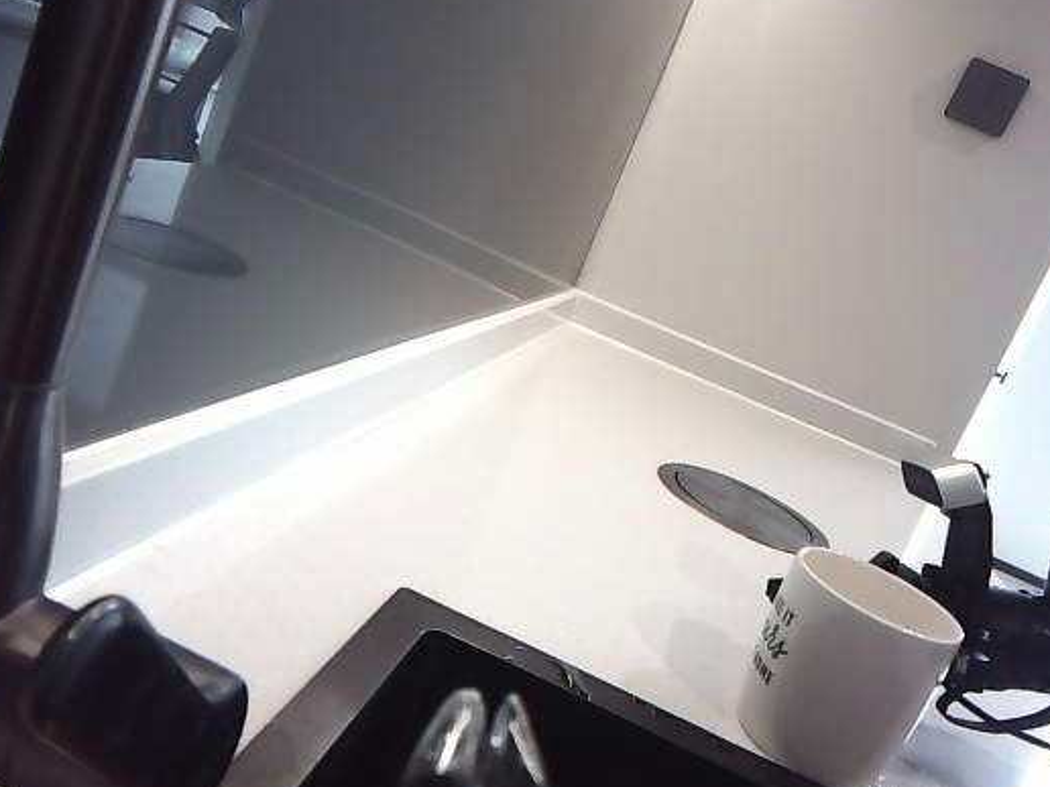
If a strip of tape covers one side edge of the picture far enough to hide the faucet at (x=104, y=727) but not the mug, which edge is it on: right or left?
left

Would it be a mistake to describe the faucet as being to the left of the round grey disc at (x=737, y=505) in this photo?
no

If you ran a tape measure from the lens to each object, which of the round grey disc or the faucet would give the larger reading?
the round grey disc

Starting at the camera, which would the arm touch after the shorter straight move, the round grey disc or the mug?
the mug

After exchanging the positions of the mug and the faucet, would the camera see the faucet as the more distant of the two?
yes

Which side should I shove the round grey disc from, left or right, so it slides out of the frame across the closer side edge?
left

